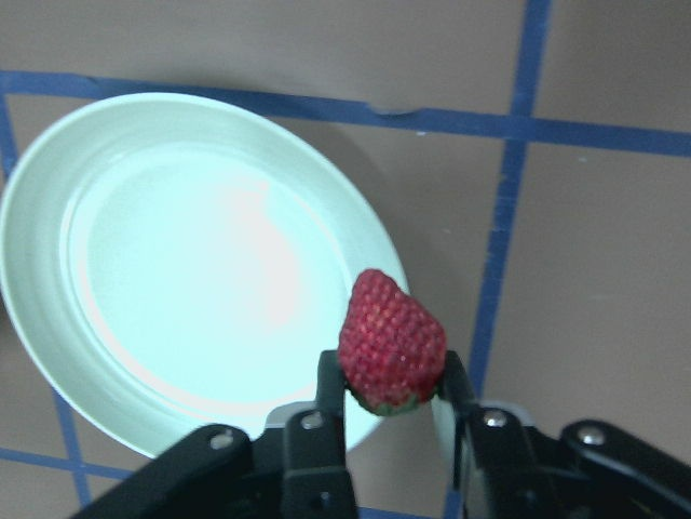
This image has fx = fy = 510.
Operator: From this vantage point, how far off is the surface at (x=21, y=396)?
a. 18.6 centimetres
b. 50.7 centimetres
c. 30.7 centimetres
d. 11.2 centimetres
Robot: c
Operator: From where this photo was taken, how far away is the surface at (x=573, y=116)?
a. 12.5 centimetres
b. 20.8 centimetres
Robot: b
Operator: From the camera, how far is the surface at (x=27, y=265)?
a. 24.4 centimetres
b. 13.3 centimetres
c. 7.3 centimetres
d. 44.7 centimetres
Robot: a
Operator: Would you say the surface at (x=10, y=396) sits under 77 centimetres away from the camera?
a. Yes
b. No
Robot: a
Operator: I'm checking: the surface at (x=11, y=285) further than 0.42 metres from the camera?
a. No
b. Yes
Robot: a
